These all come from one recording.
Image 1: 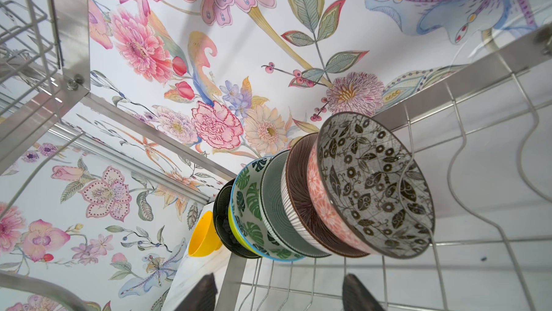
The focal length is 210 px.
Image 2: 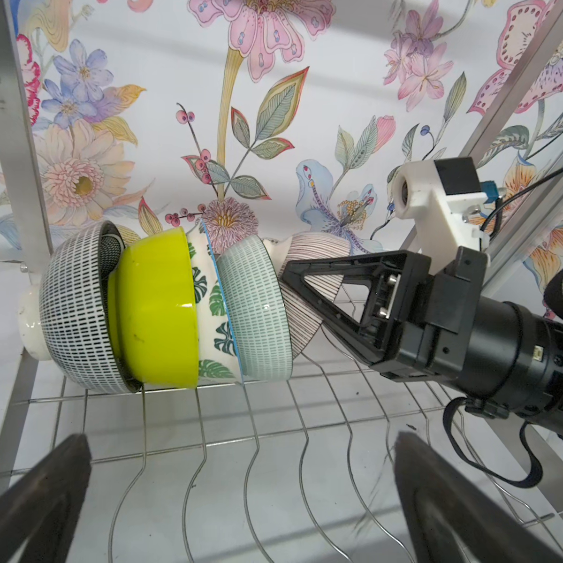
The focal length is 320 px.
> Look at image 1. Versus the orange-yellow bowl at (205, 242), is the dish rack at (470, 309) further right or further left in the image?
right
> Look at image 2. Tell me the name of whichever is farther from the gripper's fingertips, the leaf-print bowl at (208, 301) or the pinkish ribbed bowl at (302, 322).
the pinkish ribbed bowl
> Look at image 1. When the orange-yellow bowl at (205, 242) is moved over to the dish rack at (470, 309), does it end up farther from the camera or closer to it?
closer
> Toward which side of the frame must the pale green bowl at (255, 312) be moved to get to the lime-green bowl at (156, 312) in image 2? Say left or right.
left
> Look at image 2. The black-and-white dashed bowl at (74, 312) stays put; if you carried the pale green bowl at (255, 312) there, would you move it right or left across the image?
left
